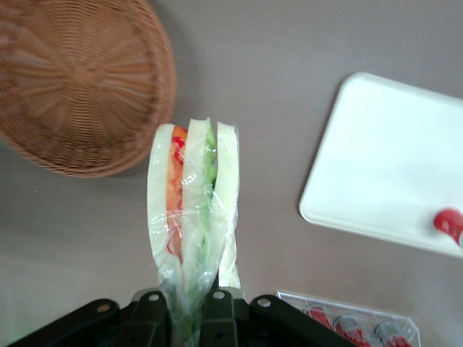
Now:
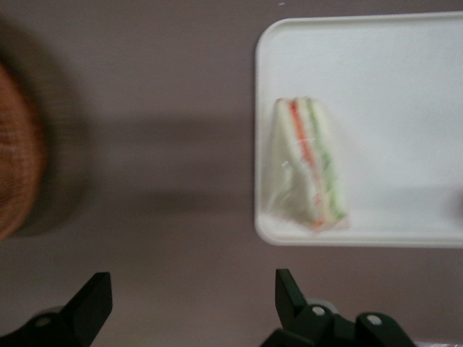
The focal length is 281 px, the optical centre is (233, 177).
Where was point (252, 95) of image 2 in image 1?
[326, 116]
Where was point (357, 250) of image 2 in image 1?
[357, 237]
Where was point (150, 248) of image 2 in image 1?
hidden
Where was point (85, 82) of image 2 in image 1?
[211, 72]
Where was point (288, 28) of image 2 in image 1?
[364, 79]
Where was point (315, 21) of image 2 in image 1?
[381, 80]
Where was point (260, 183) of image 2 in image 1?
[311, 177]
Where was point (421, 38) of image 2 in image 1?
[438, 110]
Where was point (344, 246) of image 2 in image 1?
[350, 233]
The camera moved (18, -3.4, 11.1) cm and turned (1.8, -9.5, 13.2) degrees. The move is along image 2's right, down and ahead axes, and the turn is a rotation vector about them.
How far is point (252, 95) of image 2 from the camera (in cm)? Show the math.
Match in image 1: (326, 116)
Lens distortion: small
Without the rotation = (326, 116) rotated by (-1.8, 9.5, -13.2) degrees = (363, 95)
Parallax in x = 363 − 252 = 111 px
Pixels from centre = 363 − 233 = 130 px
Depth = (focal length × move right − pixels from centre × move ahead) ÷ parallax = (281 × 18 − 130 × 11.1) ÷ 111 = (5058 − 1443) ÷ 111 = 3615 ÷ 111 = 32.6 cm
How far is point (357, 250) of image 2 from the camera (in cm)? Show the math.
Match in image 1: (357, 237)
Lens distortion: small
Without the rotation = (357, 237) rotated by (-1.8, 9.5, -13.2) degrees = (431, 214)
Parallax in x = 431 − 357 = 74 px
Pixels from centre = 431 − 233 = 198 px
Depth = (focal length × move right − pixels from centre × move ahead) ÷ parallax = (281 × 18 − 198 × 11.1) ÷ 74 = (5058 − 2197.8) ÷ 74 = 2860.2 ÷ 74 = 38.7 cm
